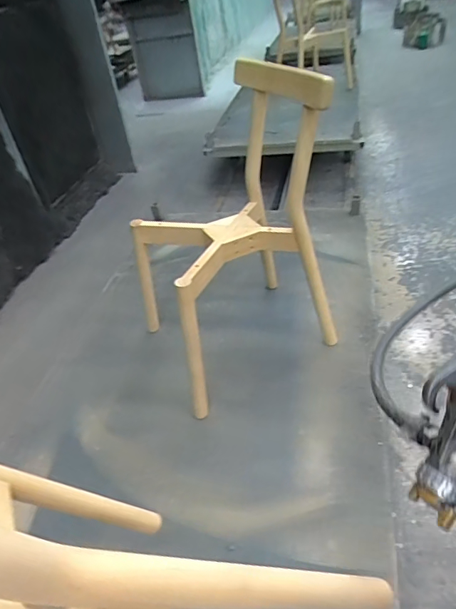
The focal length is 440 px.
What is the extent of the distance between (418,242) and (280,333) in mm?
1642

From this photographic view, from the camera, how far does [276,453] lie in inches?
45.26

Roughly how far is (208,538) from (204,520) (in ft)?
0.15

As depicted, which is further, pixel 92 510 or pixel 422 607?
pixel 422 607

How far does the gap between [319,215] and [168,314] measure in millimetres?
857

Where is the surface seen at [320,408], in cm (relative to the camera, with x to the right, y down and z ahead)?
(26.2, 29.5, 124.6)

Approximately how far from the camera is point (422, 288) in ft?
7.81

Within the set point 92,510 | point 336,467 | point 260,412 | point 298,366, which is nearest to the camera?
point 92,510

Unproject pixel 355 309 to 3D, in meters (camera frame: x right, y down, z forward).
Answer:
(0.441, 0.016, 1.531)

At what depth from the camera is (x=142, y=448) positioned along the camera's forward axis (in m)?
1.18

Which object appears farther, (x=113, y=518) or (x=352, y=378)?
(x=352, y=378)

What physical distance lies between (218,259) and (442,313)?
1494 mm

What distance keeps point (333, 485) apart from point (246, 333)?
23.15 inches

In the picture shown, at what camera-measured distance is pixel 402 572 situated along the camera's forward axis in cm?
128.8

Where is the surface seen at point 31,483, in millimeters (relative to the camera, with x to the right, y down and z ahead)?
(-310, 283, 698)

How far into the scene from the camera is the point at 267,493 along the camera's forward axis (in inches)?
41.68

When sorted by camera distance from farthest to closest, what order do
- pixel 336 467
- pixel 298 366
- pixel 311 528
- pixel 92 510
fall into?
pixel 298 366 → pixel 336 467 → pixel 311 528 → pixel 92 510

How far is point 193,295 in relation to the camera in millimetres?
1056

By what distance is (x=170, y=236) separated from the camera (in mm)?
1288

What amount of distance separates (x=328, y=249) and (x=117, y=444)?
1.16m

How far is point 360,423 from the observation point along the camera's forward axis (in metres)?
1.19

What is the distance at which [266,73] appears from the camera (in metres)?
1.10

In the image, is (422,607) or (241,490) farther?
(422,607)
